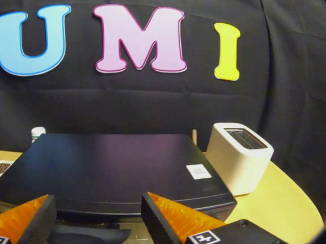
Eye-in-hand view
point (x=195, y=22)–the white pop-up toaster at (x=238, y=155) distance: 23.9 in
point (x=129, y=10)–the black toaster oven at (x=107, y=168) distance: 25.5 in
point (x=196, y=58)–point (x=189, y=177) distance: 24.3 in
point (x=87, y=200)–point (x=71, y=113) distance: 21.5 in
